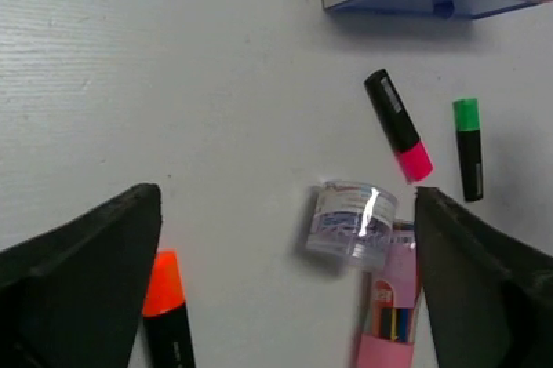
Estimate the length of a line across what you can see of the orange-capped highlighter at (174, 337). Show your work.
Physical size ~ 2.6 cm
Edges: (147, 343), (191, 335)
Apparent size = sqrt((191 - 147)**2 + (343 - 335)**2) = 45 px
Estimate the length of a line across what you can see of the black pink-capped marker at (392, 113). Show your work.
Physical size ~ 10.8 cm
Edges: (373, 73), (423, 179)
Apparent size = sqrt((423 - 373)**2 + (179 - 73)**2) = 117 px
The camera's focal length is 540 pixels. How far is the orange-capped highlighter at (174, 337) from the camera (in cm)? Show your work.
Distance = focal length * physical size / apparent size = 540 * 2.6 / 45 = 31.2 cm
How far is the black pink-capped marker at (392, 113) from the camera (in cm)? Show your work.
Distance = focal length * physical size / apparent size = 540 * 10.8 / 117 = 49.8 cm
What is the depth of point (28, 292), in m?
0.08
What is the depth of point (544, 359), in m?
0.07
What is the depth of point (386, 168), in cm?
47.9
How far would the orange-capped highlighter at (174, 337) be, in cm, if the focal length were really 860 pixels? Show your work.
Distance = focal length * physical size / apparent size = 860 * 2.6 / 45 = 49.7 cm
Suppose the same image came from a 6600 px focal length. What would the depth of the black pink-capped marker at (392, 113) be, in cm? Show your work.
Distance = focal length * physical size / apparent size = 6600 * 10.8 / 117 = 609.2 cm
